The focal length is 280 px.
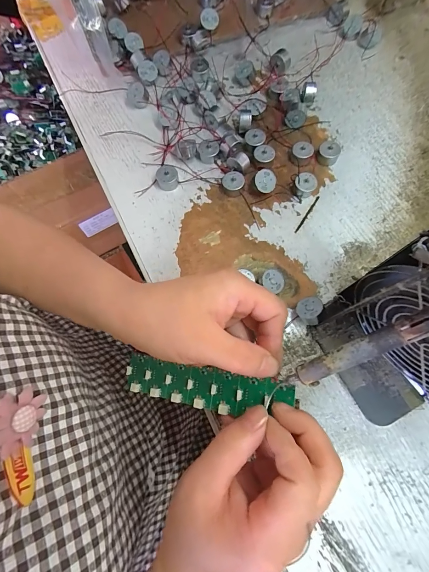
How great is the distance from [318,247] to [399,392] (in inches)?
5.89

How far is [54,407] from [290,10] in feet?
1.791

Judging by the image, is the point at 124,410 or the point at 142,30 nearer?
the point at 124,410

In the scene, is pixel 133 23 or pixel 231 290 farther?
pixel 133 23

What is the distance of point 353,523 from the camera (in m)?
0.219

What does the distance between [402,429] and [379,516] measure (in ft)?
0.225

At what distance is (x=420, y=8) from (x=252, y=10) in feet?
0.790

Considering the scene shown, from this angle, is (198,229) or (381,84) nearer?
(198,229)

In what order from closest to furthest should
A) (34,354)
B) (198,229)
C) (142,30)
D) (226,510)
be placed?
1. (226,510)
2. (34,354)
3. (198,229)
4. (142,30)

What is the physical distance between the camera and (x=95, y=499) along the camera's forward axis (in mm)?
194

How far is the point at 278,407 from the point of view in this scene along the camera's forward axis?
0.588 feet

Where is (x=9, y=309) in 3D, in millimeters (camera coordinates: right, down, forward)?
(-152, 18, 210)

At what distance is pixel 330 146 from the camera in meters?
0.313

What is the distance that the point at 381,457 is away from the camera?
0.760 feet

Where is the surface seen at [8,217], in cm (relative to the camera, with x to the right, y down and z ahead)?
(-19.3, -6.4, 26.5)

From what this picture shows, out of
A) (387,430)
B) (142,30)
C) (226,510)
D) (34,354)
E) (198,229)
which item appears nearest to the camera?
(226,510)

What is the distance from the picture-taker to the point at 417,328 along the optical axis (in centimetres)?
13.3

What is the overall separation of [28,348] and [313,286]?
0.811 ft

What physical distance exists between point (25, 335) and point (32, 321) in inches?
0.67

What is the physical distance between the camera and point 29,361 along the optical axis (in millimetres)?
198

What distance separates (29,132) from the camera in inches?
18.47

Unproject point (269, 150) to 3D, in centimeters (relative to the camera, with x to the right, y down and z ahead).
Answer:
(6.1, -15.0, 31.2)

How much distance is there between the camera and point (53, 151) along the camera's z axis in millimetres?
463
